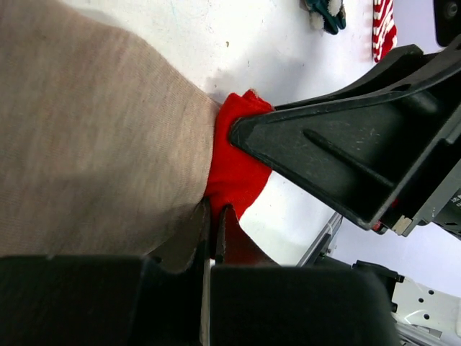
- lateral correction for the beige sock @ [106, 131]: left
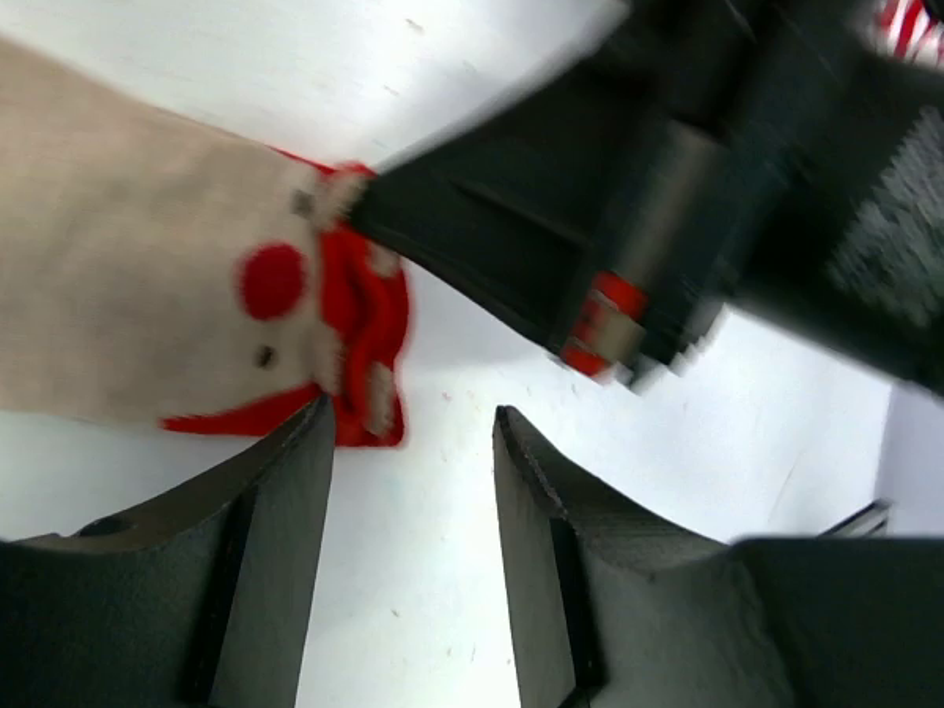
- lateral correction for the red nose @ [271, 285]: left
